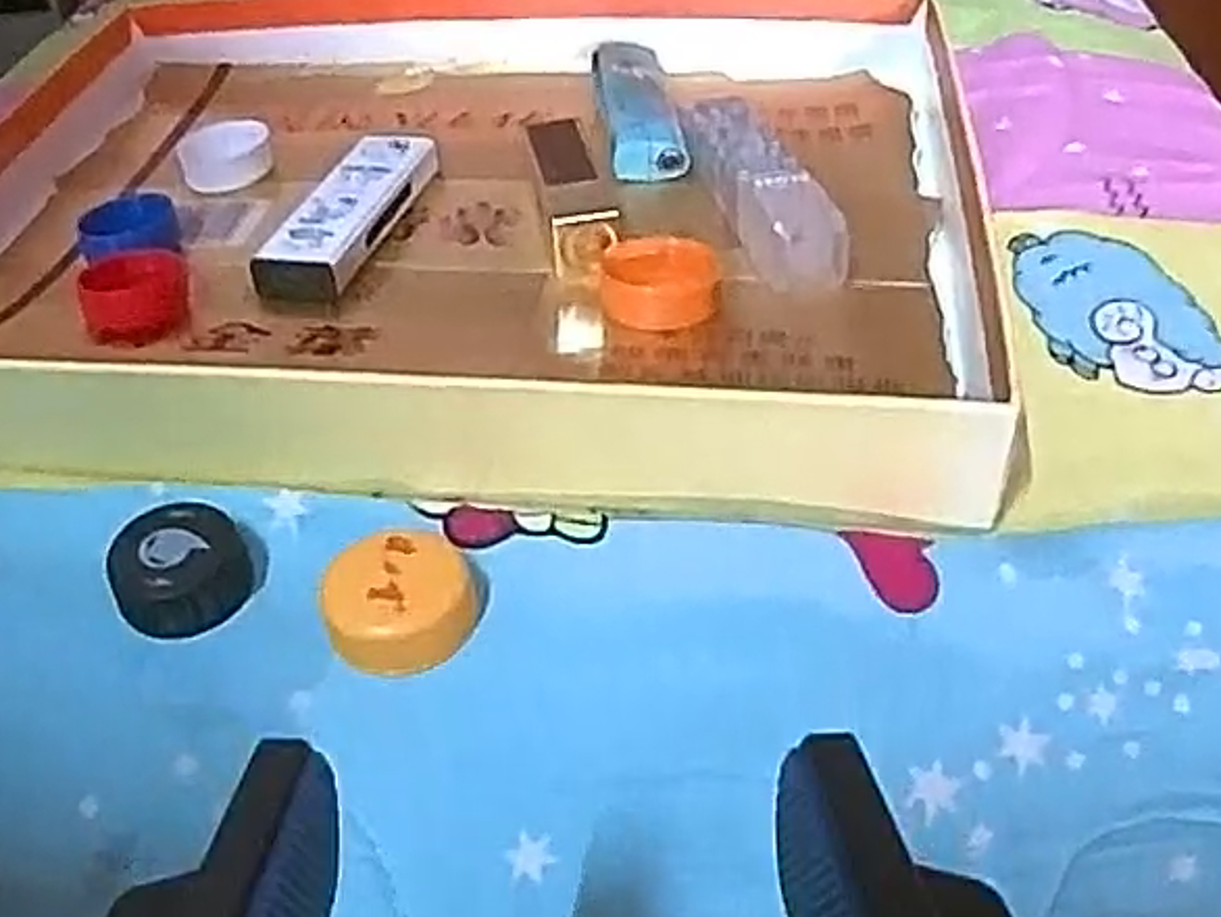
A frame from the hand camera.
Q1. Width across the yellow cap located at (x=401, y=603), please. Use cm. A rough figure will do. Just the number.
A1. 3

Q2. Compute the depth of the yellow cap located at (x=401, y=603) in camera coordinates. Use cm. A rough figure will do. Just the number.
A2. 24

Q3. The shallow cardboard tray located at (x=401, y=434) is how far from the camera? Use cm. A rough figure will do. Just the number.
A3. 27

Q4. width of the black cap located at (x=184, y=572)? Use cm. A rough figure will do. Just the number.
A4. 3

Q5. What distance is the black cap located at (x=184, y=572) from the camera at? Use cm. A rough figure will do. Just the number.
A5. 25

